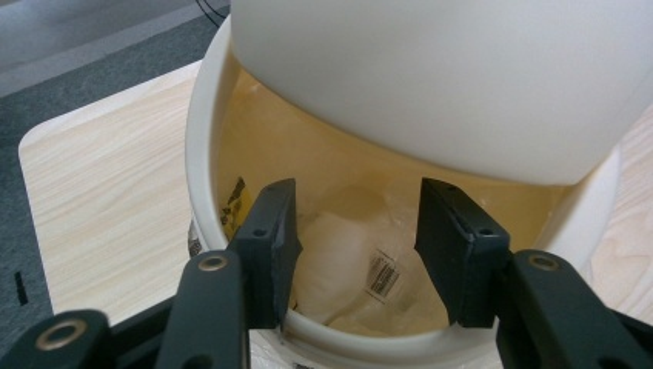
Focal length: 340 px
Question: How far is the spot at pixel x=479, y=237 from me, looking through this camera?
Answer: 7.2 cm.

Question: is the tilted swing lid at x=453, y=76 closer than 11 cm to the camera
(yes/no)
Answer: Yes.

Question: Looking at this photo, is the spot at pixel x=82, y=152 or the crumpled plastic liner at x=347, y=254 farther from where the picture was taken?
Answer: The spot at pixel x=82, y=152.

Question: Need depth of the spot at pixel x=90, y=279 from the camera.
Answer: 23.2 cm.

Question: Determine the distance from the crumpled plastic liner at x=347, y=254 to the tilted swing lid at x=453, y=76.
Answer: 18.6 cm.

